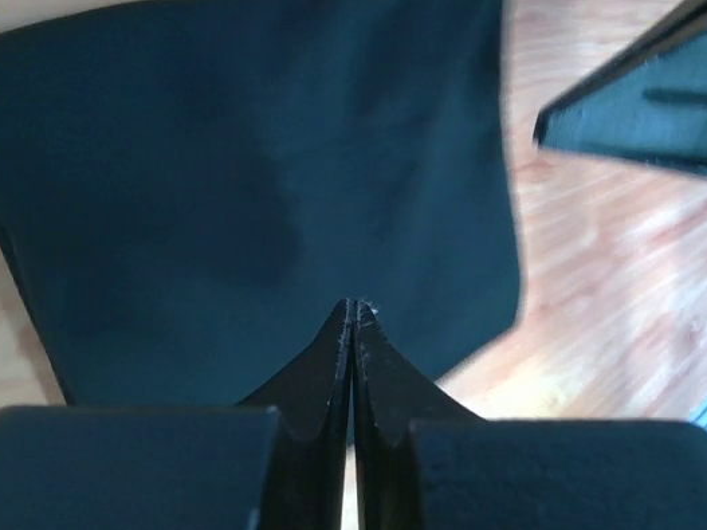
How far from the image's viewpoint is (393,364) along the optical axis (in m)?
0.10

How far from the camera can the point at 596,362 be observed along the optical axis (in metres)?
0.44

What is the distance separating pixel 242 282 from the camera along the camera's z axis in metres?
0.21

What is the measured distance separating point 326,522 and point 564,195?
13.41 inches

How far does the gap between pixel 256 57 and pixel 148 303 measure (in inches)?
3.90

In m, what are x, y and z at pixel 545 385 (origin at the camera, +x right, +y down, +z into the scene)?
(0.145, 0.091, 0.397)

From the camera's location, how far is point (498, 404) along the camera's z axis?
1.196 ft

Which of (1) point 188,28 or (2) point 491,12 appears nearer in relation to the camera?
(1) point 188,28

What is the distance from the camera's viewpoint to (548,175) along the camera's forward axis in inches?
13.41

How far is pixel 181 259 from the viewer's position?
18.9 cm

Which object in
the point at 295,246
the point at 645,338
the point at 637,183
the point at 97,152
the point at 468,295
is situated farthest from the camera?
the point at 645,338

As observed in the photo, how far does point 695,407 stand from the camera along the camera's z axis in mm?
608

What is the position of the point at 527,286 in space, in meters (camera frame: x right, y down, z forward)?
(0.118, 0.014, 0.355)

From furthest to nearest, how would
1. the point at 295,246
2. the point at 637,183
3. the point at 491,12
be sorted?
1. the point at 637,183
2. the point at 491,12
3. the point at 295,246

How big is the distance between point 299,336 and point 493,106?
168mm

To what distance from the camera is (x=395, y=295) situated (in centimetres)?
26.3

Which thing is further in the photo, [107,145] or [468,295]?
[468,295]

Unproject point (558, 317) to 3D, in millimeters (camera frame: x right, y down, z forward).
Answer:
(152, 39, 388)

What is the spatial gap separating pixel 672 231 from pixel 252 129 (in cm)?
42.9

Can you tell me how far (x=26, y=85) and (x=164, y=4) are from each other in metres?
0.05

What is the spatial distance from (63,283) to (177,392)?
5.8 centimetres

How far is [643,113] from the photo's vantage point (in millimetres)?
176

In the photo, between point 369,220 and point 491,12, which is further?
point 491,12
